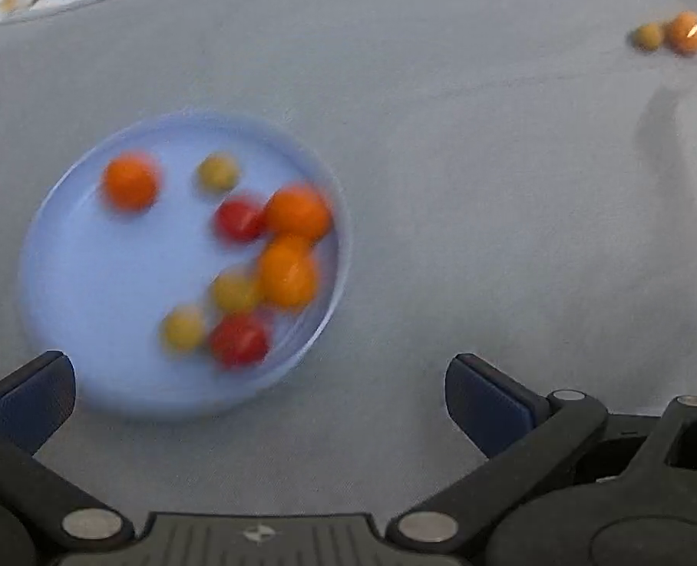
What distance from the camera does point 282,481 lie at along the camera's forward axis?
0.928ft

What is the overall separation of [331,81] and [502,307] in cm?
20.3

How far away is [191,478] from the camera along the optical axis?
0.920ft

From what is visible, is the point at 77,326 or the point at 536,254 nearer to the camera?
the point at 77,326

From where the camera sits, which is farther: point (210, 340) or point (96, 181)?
point (96, 181)

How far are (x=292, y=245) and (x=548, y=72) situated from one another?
25.1 centimetres

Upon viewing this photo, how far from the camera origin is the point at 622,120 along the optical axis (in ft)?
1.26

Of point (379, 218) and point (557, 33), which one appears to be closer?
point (379, 218)

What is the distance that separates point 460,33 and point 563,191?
15.8cm

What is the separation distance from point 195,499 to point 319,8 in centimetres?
37.7

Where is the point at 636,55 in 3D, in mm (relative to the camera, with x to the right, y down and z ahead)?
(251, -181, 412)

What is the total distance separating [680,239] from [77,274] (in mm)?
388

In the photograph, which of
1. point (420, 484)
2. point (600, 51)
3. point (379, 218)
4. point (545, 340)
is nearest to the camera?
point (420, 484)

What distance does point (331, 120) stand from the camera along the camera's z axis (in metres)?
0.38

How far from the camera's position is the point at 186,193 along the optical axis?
1.133ft

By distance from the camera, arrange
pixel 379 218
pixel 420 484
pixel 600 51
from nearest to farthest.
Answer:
pixel 420 484
pixel 379 218
pixel 600 51

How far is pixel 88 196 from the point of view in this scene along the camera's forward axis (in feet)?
1.10

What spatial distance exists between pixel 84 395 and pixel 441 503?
277mm

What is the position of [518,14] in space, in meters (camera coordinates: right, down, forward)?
(0.150, -0.219, 0.427)

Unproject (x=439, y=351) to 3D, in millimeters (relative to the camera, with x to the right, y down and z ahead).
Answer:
(51, 38, 313)

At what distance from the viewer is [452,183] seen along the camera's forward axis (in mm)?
360

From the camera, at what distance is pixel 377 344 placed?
315 mm

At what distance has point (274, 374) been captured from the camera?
0.962 ft
